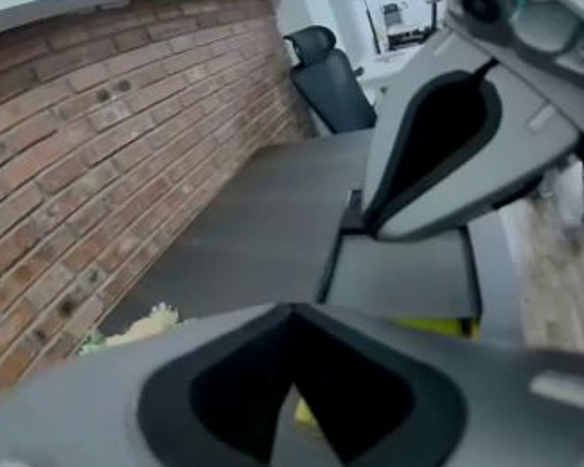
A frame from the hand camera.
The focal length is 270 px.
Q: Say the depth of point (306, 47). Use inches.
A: about 37.9 in
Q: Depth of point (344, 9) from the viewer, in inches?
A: about 72.4 in
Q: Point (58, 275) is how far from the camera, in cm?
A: about 49.2 cm
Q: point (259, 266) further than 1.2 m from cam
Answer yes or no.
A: no
